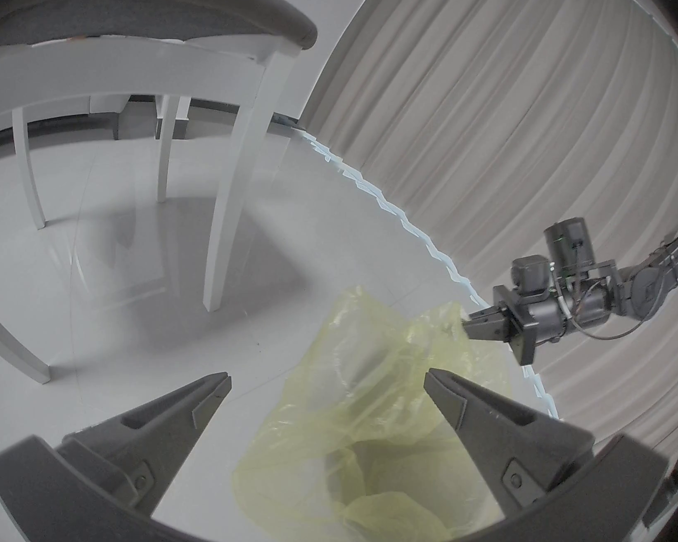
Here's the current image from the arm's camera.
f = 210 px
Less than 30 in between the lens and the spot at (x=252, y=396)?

yes

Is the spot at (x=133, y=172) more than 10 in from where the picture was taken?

yes

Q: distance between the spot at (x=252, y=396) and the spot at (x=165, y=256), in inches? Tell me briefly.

About 13.5 in.

